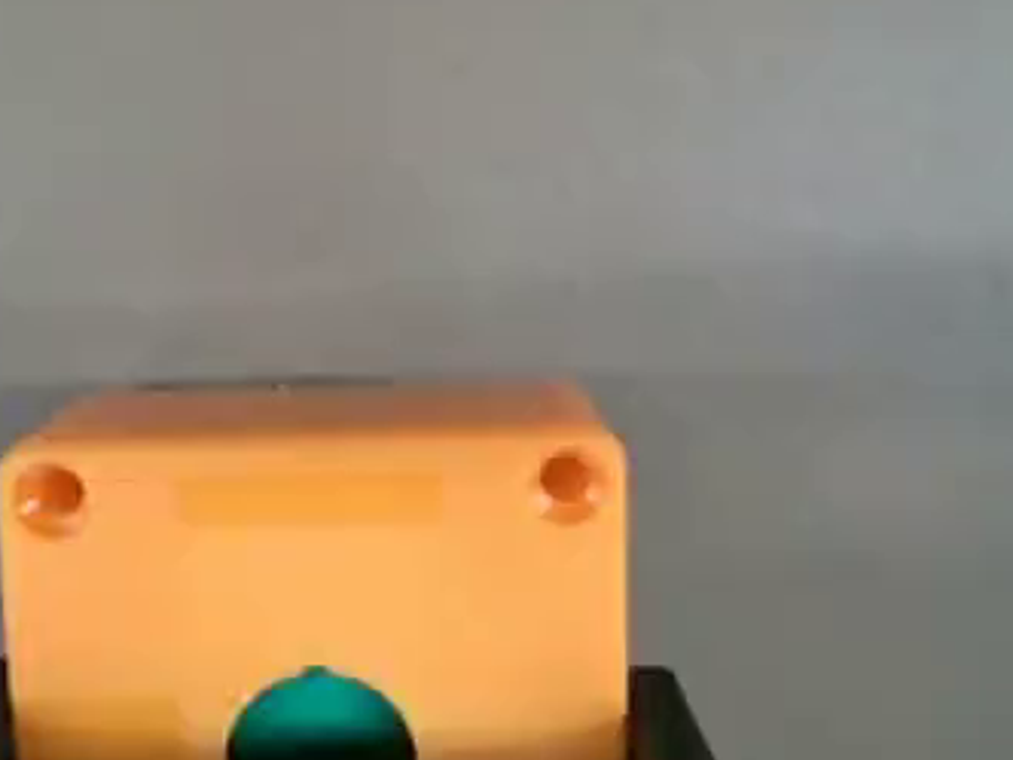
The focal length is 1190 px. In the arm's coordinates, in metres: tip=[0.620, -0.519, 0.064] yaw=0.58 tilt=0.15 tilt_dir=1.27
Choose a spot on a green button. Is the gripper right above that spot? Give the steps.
Green button: at (321, 755)
Spot straight below the gripper: (336, 700)
Offset right in the image ≈ -0.002 m
Offset up in the image ≈ 0.000 m
Image right, in the arm's axes = (cos(yaw), sin(yaw)) = (cos(0.58), sin(0.58)) = (0.836, 0.548)
Image up, in the arm's axes = (-sin(yaw), cos(yaw)) = (-0.548, 0.836)
Move = offset right * image right + offset up * image up = -0.002 * (0.836, 0.548) + 0.000 * (-0.548, 0.836) = (-0.002, -0.001) m
Goal = tip + move = (0.620, -0.519) + (-0.002, -0.001) = (0.618, -0.520) m
Distance to move = sqrt((-0.002)^2 + (-0.001)^2) = 0.002 m
Lined up (within 0.02 m)? 0.002 < 0.02, so yes
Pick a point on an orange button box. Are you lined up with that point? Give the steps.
Orange button box: at (315, 666)
Spot straight below the gripper: (336, 700)
Offset right in the image ≈ -0.003 m
Offset up in the image ≈ 0.012 m
Image right, in the arm's axes = (cos(yaw), sin(yaw)) = (cos(0.58), sin(0.58)) = (0.836, 0.548)
Image up, in the arm's axes = (-sin(yaw), cos(yaw)) = (-0.548, 0.836)
Move = offset right * image right + offset up * image up = -0.003 * (0.836, 0.548) + 0.012 * (-0.548, 0.836) = (-0.009, 0.008) m
Goal = tip + move = (0.620, -0.519) + (-0.009, 0.008) = (0.611, -0.511) m
Distance to move = sqrt((-0.009)^2 + 0.008^2) = 0.012 m
Lined up (within 0.02 m)? 0.012 < 0.02, so yes
